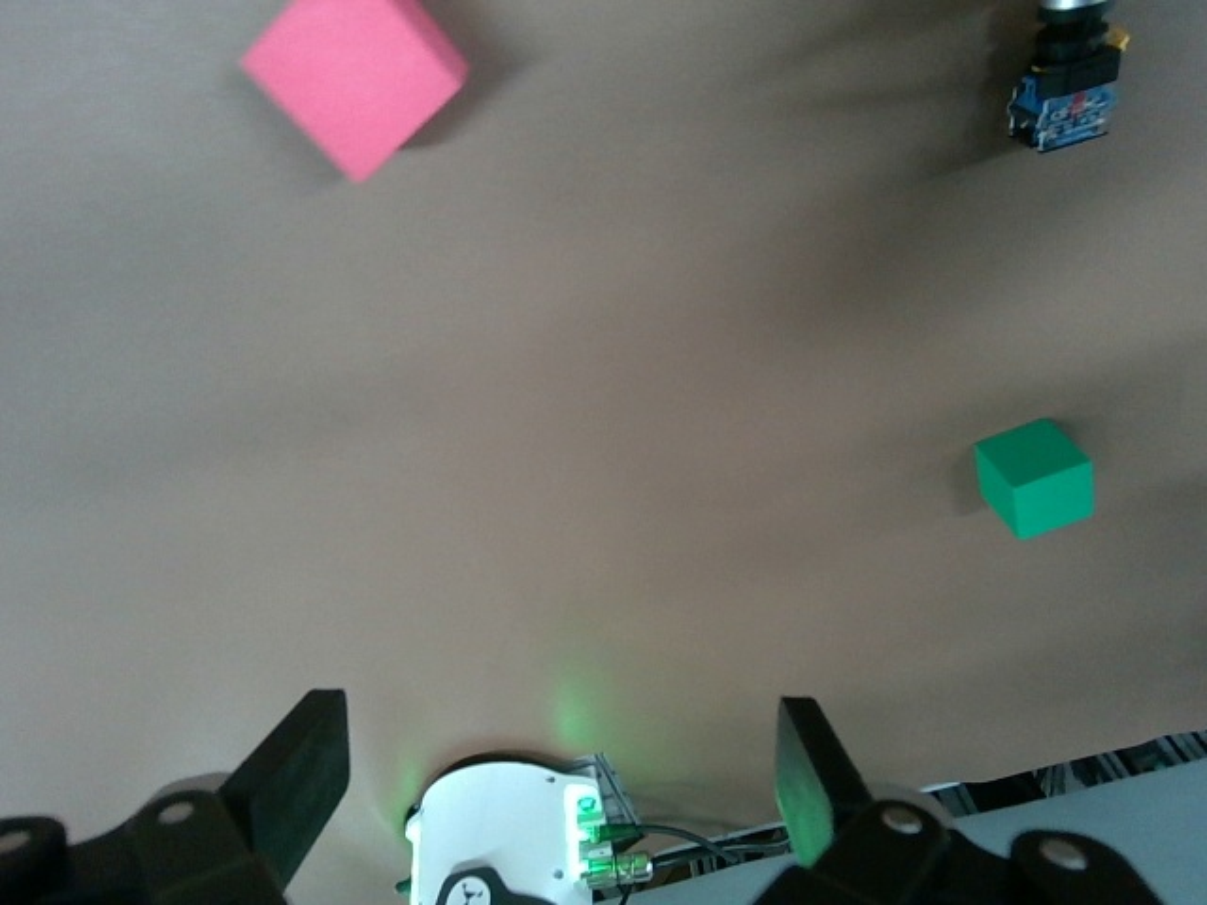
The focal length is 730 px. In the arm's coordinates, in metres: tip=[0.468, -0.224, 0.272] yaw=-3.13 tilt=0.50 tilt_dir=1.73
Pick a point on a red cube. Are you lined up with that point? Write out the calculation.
Red cube: pixel (355, 80)
Going straight down, the gripper lands at: (546, 288)
Offset right in the image: about -0.069 m
Offset up in the image: about 0.112 m
Image right, in the arm's axes = (cos(yaw), sin(yaw)) = (cos(-3.13), sin(-3.13)) = (-1.000, -0.012)
Image up, in the arm's axes = (-sin(yaw), cos(yaw)) = (0.012, -1.000)
Move = offset right * image right + offset up * image up = -0.069 * (-1.000, -0.012) + 0.112 * (0.012, -1.000) = (0.070, -0.111) m
Goal = tip + move = (0.468, -0.224) + (0.070, -0.111) = (0.538, -0.335) m
Length of the move = sqrt(0.070^2 + (-0.111)^2) = 0.131 m
Lined up (within 0.02 m)? 0.131 >= 0.02, so no
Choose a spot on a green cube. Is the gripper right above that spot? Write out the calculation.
Green cube: pixel (1036, 477)
Going straight down, the gripper lands at: (546, 288)
Offset right in the image: about 0.297 m
Offset up in the image: about -0.121 m
Image right, in the arm's axes = (cos(yaw), sin(yaw)) = (cos(-3.13), sin(-3.13)) = (-1.000, -0.012)
Image up, in the arm's axes = (-sin(yaw), cos(yaw)) = (0.012, -1.000)
Move = offset right * image right + offset up * image up = 0.297 * (-1.000, -0.012) + (-0.121) * (0.012, -1.000) = (-0.298, 0.117) m
Goal = tip + move = (0.468, -0.224) + (-0.298, 0.117) = (0.170, -0.107) m
Length of the move = sqrt((-0.298)^2 + 0.117^2) = 0.320 m
Lined up (within 0.02 m)? 0.320 >= 0.02, so no
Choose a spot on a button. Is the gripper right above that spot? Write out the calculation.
Button: pixel (1066, 98)
Going straight down, the gripper lands at: (546, 288)
Offset right in the image: about 0.248 m
Offset up in the image: about 0.093 m
Image right, in the arm's axes = (cos(yaw), sin(yaw)) = (cos(-3.13), sin(-3.13)) = (-1.000, -0.012)
Image up, in the arm's axes = (-sin(yaw), cos(yaw)) = (0.012, -1.000)
Move = offset right * image right + offset up * image up = 0.248 * (-1.000, -0.012) + 0.093 * (0.012, -1.000) = (-0.247, -0.096) m
Goal = tip + move = (0.468, -0.224) + (-0.247, -0.096) = (0.221, -0.320) m
Length of the move = sqrt((-0.247)^2 + (-0.096)^2) = 0.265 m
Lined up (within 0.02 m)? 0.265 >= 0.02, so no
